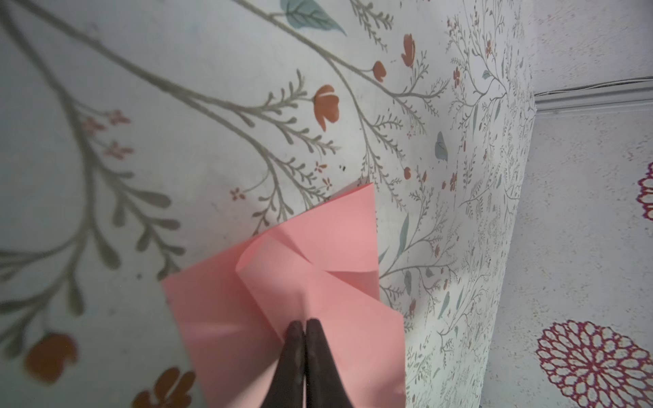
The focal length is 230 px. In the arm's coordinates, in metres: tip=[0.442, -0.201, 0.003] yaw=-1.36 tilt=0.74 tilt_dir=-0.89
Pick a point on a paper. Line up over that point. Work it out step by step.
Paper: at (302, 272)
Where the gripper would land: (297, 326)
Error right in the image ~ 0.001 m
Error up in the image ~ 0.024 m
Image right, in the arm's axes = (cos(yaw), sin(yaw)) = (cos(-1.36), sin(-1.36)) = (0.209, -0.978)
Image up, in the arm's axes = (-sin(yaw), cos(yaw)) = (0.978, 0.209)
Move = error right * image right + error up * image up = 0.001 * (0.209, -0.978) + 0.024 * (0.978, 0.209) = (0.024, 0.004) m
New position = tip + move = (0.442, -0.201) + (0.024, 0.004) = (0.466, -0.197) m
Distance to move = sqrt(0.024**2 + 0.004**2) = 0.024 m
Lined up before the move (within 0.02 m)? 0.024 >= 0.02, so no
